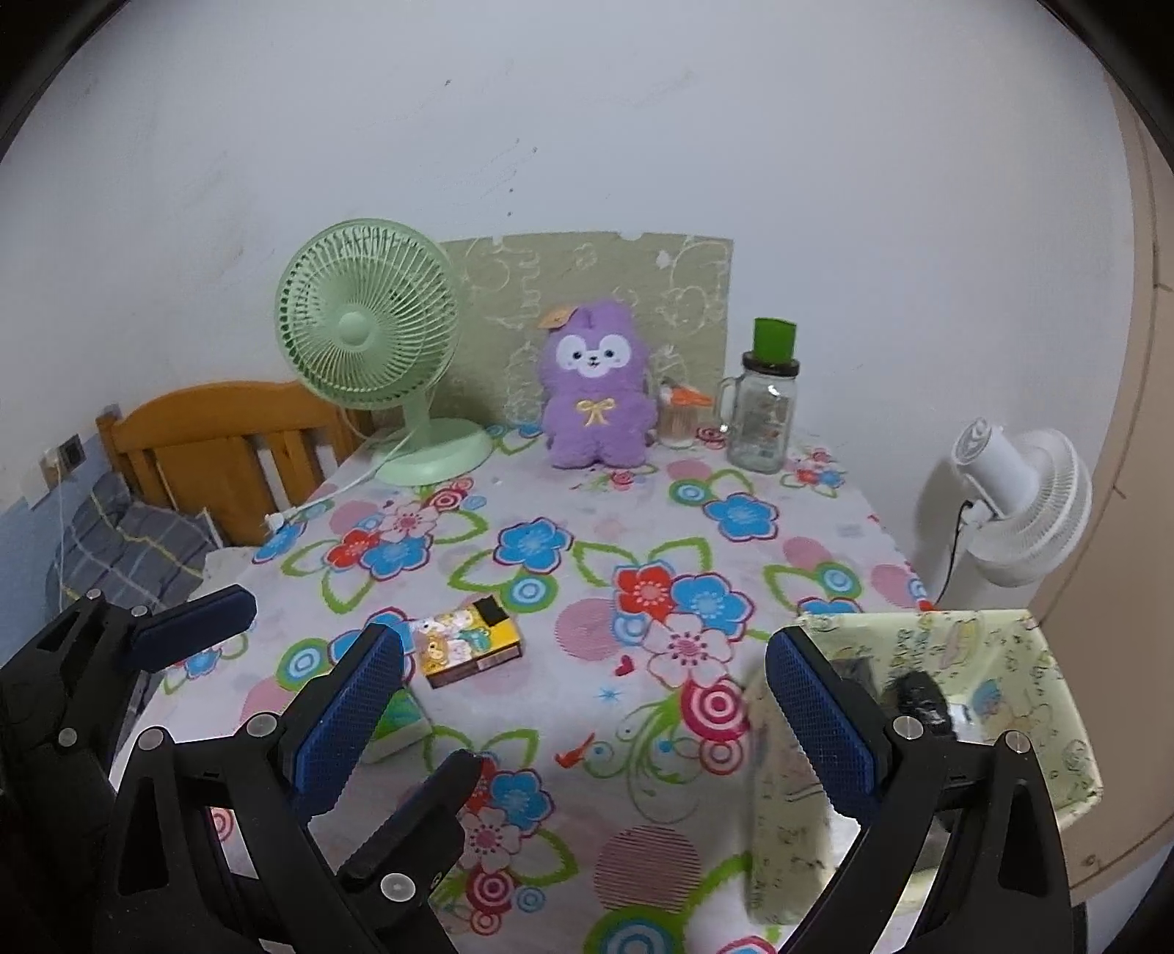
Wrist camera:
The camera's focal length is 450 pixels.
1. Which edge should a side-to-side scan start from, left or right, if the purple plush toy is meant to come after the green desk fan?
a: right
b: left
b
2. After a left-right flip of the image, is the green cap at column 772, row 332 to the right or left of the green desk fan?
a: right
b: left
b
